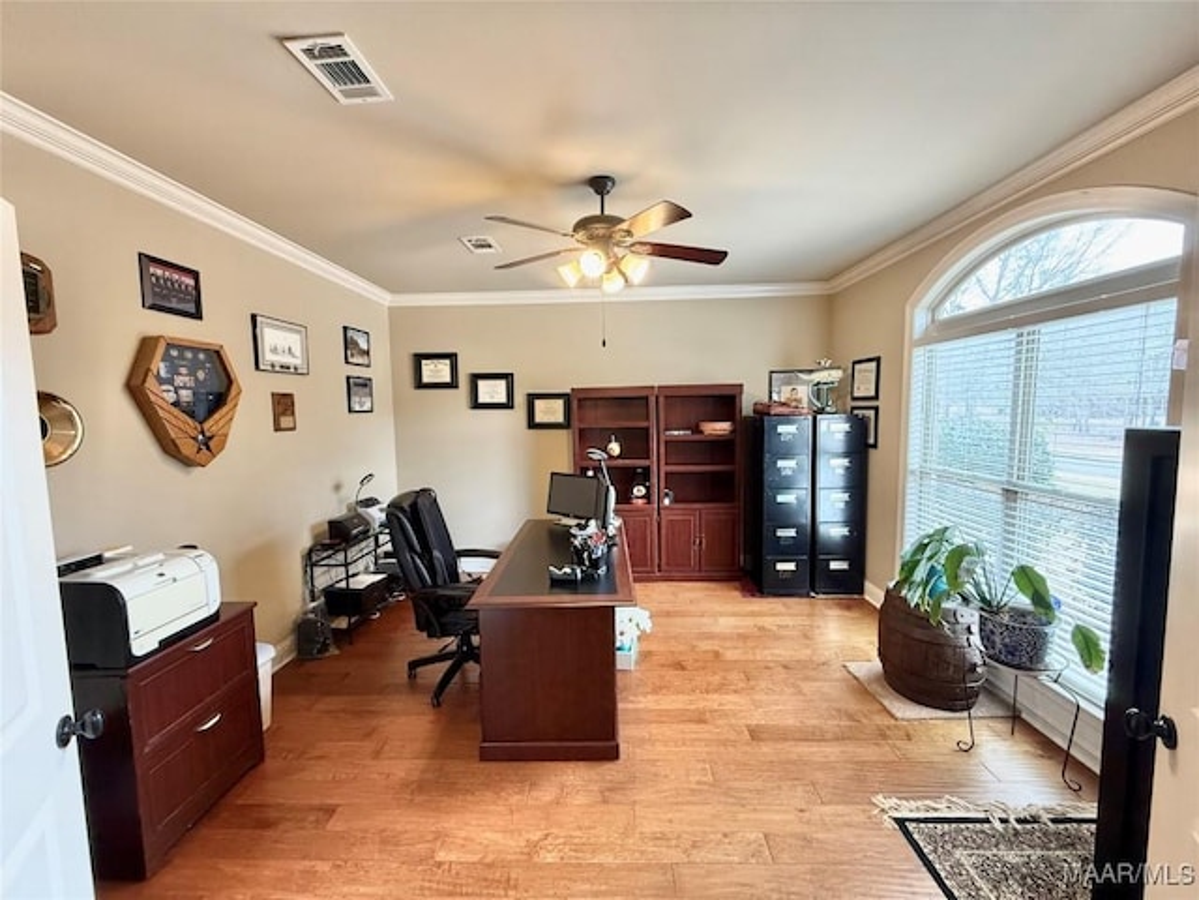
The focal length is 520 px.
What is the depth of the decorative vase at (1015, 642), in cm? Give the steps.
Endpoints: (978, 631), (1052, 631)
Physical span ~ 30.7 cm
Span in the image = 1052 - 978 = 74 px
Depth = focal length * physical span / span in the image = 520 * 30.7 / 74 = 215.7 cm
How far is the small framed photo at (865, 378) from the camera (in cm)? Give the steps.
Endpoints: (865, 357), (865, 401)
Physical span ~ 34.3 cm
Span in the image = 401 - 357 = 44 px
Depth = focal length * physical span / span in the image = 520 * 34.3 / 44 = 405.4 cm
